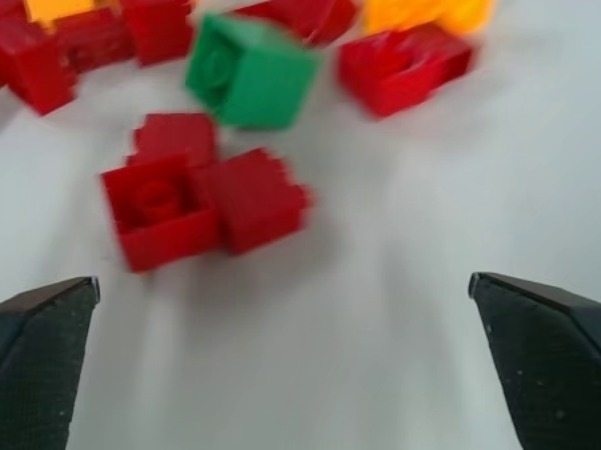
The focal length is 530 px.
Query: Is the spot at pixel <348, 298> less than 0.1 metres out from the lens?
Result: Nope.
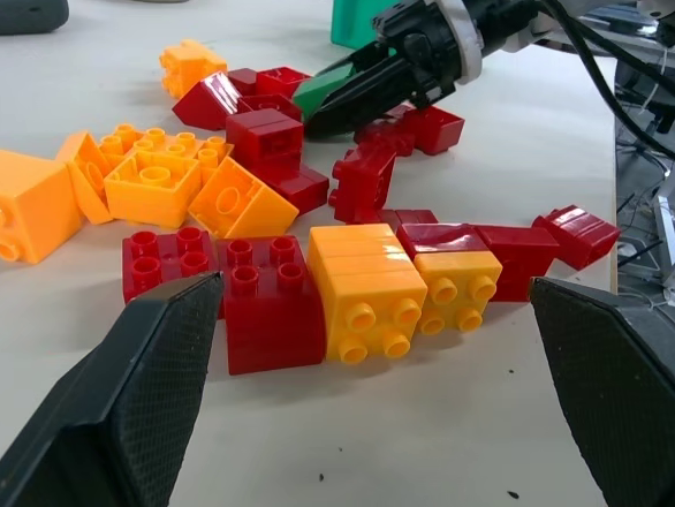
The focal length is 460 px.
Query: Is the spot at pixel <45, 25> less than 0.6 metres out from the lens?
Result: Yep.
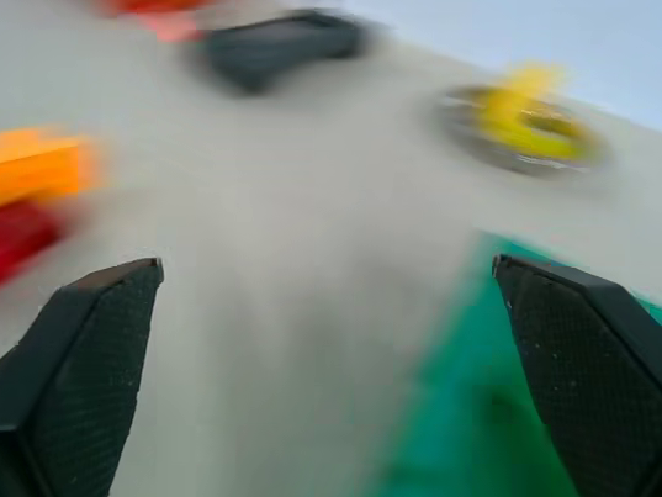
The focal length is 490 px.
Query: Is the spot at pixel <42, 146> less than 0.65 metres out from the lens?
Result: Yep.
